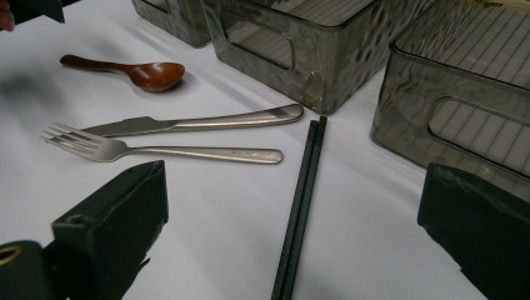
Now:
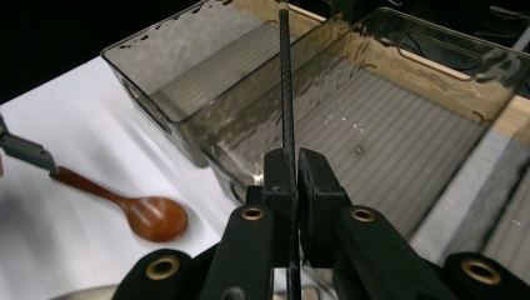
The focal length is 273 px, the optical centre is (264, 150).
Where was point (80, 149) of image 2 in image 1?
[87, 44]
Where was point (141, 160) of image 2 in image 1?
[143, 47]
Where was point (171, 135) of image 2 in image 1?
[171, 14]
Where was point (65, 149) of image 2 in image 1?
[73, 45]
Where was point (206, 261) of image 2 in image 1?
on the gripper
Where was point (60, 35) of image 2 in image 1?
out of view
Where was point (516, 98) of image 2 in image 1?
out of view
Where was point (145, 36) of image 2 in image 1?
out of view
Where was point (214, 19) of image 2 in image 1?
out of view
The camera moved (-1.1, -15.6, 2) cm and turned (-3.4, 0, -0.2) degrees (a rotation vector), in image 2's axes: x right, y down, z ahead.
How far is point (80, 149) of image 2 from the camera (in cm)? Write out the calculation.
Match in image 1: (87, 44)
Lens distortion: small
Corrected for the turn = (87, 44) rotated by (3.4, 0, 0.2) degrees = (83, 24)
Disparity in y = 24 - 149 = -125 px
Pixels from centre = 24 - 150 = -126 px
Depth = (focal length * move down - pixels from centre * move ahead) / disparity = (273 * (-15.6) - (-126) * 2) / (-125) = (-4258.8 - (-252)) / (-125) = -4006.8 / (-125) = 32.1 cm
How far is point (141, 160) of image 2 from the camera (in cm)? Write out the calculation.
Match in image 1: (143, 47)
Lens distortion: small
Corrected for the turn = (143, 47) rotated by (3.4, 0, 0.2) degrees = (140, 28)
Disparity in y = 28 - 160 = -132 px
Pixels from centre = 28 - 150 = -122 px
Depth = (focal length * move down - pixels from centre * move ahead) / disparity = (273 * (-15.6) - (-122) * 2) / (-132) = (-4258.8 - (-244)) / (-132) = -4014.8 / (-132) = 30.4 cm
